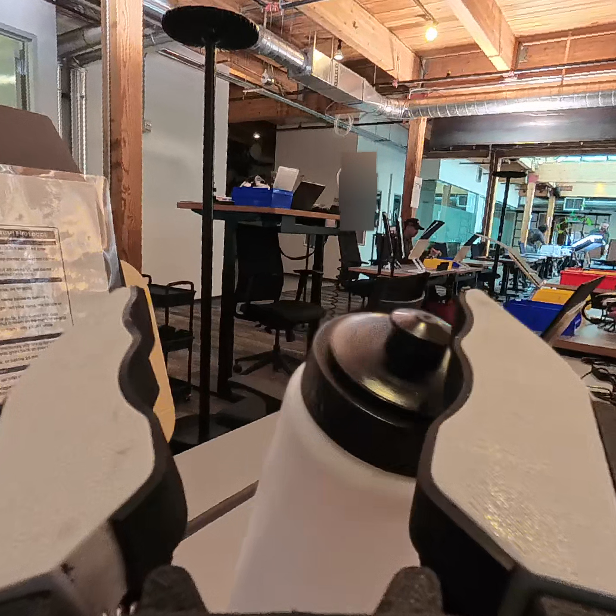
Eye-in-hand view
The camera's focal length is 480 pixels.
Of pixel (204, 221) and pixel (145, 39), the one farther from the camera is pixel (145, 39).
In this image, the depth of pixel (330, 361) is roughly 0.13 m.
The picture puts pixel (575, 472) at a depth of 0.07 m.
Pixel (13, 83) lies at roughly 3.84 m from the camera.
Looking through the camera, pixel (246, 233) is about 3.30 m away.
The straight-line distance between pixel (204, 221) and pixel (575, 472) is 2.22 m.
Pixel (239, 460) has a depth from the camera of 0.80 m.
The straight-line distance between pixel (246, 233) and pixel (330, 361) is 3.24 m.
